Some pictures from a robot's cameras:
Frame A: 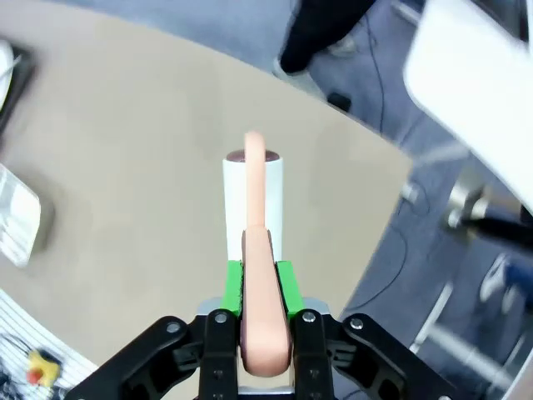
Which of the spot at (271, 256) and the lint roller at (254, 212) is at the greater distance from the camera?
The lint roller at (254, 212).
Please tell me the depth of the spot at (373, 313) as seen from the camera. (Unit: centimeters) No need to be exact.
About 142 centimetres.
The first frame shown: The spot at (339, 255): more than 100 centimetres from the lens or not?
No.
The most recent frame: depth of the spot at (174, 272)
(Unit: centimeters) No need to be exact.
About 45 centimetres.
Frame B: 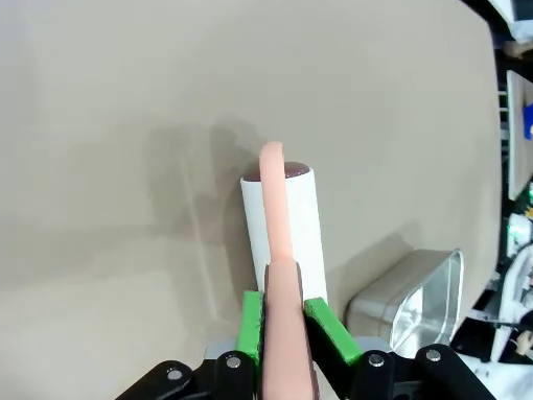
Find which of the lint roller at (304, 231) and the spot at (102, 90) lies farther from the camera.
The lint roller at (304, 231).
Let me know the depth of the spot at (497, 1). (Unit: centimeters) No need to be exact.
About 85 centimetres.
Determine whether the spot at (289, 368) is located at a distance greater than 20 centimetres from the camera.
No.
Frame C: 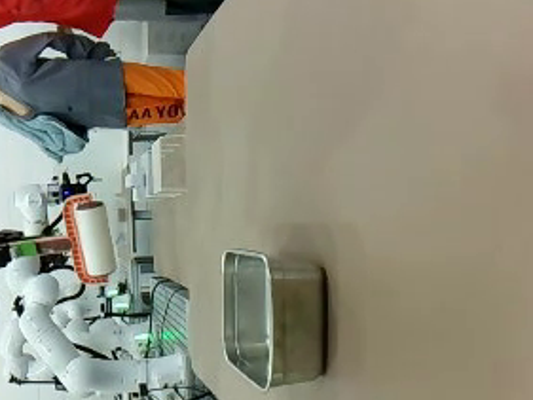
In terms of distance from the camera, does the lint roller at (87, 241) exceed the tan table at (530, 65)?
Yes.
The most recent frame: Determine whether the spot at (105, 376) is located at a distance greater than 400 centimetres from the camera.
No.
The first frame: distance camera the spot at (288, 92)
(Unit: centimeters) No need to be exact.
About 46 centimetres.
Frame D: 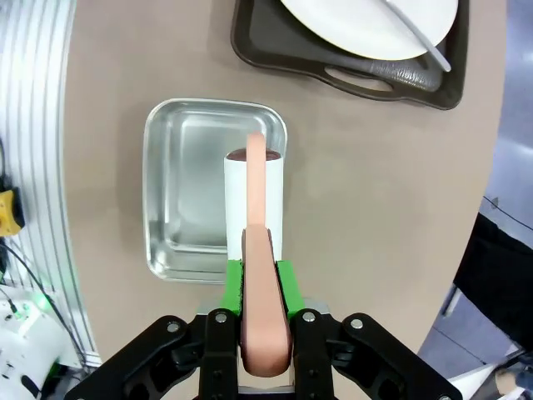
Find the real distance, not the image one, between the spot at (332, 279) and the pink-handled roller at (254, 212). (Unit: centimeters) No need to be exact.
About 26 centimetres.
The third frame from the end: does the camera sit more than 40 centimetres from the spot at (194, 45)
No.
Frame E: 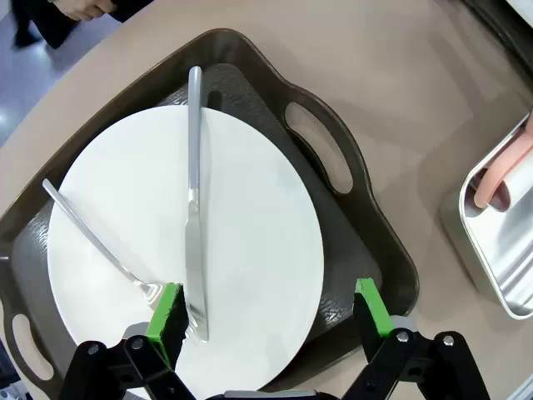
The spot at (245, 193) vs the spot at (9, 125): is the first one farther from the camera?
No.
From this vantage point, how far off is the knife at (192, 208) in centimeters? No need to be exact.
About 23 centimetres.
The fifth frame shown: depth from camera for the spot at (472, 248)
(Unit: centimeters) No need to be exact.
About 18 centimetres.
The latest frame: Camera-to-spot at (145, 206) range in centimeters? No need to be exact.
About 24 centimetres.
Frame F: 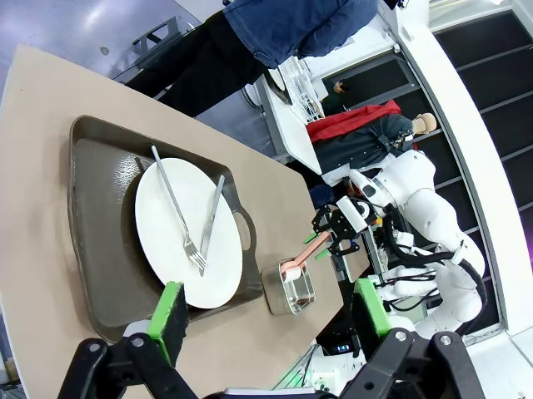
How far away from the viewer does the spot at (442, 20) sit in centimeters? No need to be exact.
About 375 centimetres.
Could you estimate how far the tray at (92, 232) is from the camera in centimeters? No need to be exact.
About 33 centimetres.
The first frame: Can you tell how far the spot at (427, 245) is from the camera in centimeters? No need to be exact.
About 145 centimetres.
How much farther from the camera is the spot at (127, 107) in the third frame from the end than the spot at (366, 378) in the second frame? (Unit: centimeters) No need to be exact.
19 centimetres.
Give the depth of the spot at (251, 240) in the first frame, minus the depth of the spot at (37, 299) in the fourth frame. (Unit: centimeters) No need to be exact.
-31 centimetres.
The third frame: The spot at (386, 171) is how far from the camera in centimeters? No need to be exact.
About 51 centimetres.
